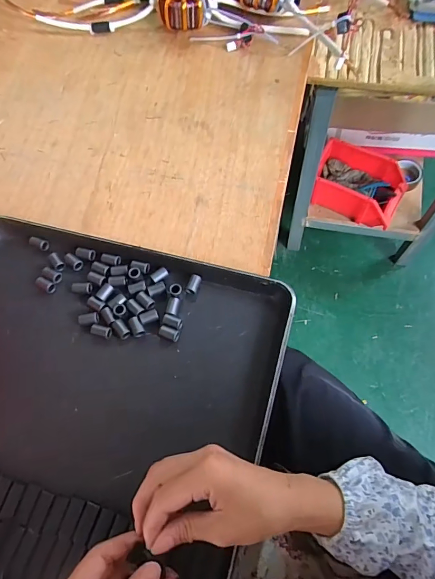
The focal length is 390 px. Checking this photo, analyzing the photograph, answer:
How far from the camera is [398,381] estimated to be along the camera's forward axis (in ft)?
3.73

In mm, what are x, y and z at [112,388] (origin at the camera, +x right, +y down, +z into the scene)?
(-113, 106, 414)

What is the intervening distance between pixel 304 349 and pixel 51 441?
87.6cm

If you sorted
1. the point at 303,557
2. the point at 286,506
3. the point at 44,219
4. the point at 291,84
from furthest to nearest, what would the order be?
the point at 291,84
the point at 44,219
the point at 303,557
the point at 286,506

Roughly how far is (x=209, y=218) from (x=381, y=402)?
0.89 meters

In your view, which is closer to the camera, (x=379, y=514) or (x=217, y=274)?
(x=379, y=514)

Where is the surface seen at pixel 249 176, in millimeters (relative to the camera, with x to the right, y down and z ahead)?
(43, -152, 518)

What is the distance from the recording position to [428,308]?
121.2 centimetres

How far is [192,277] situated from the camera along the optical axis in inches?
17.47

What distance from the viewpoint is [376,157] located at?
42.28 inches

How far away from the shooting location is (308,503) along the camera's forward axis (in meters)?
0.30

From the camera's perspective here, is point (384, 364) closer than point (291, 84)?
No

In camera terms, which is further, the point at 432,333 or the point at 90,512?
the point at 432,333

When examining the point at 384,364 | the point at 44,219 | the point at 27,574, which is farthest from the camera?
the point at 384,364

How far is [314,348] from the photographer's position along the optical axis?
3.839 feet

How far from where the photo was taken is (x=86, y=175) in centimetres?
54.0

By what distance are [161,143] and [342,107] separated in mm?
759

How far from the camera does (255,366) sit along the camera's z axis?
41.9 centimetres

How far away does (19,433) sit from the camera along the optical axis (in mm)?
398

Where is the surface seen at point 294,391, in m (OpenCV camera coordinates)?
(0.088, 0.117, 0.443)

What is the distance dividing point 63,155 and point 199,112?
20.9cm

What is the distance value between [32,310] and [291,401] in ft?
1.05

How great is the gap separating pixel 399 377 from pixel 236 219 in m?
0.90
